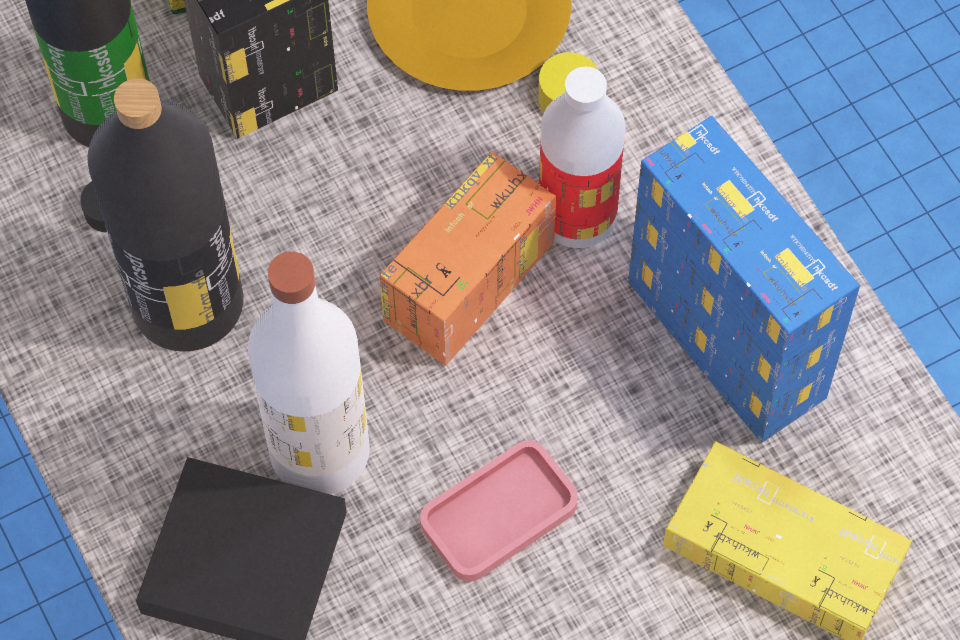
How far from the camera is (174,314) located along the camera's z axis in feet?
6.226

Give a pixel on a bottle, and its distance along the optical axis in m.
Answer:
(166, 219), 1.763 m

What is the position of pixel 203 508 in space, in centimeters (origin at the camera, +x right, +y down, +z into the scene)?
(-20.4, 13.9, 186.9)

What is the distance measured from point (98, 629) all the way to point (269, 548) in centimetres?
79.3

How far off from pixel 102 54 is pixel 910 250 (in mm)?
1159

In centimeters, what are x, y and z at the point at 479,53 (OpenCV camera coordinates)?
(0.0, -21.7, 206.7)

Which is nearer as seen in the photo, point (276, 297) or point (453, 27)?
point (276, 297)

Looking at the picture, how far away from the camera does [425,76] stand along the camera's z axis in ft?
6.713

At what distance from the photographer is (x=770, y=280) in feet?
5.779

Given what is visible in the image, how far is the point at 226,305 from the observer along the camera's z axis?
1.926m

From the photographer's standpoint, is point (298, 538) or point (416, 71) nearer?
point (298, 538)

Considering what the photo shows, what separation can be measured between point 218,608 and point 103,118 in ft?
1.351

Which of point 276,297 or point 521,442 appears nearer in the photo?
point 276,297

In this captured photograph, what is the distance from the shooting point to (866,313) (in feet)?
6.459

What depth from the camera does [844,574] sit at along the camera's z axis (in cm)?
183.7

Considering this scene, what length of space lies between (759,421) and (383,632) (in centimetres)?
32.1

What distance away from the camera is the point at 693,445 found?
75.67 inches

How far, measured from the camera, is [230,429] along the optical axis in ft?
6.331
